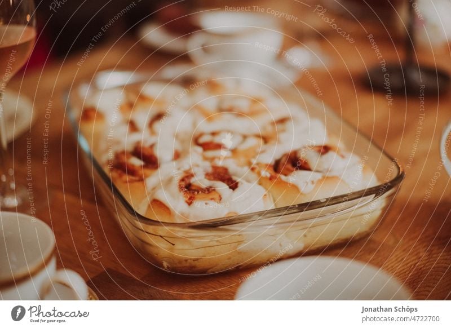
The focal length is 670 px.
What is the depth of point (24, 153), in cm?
70.4
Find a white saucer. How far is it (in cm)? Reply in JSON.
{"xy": [321, 282], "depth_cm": 58.7}
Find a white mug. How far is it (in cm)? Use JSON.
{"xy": [235, 40], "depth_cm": 82.1}
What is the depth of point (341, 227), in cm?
57.7
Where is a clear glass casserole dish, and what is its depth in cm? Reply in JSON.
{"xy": [255, 226], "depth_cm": 54.8}
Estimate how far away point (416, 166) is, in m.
0.690
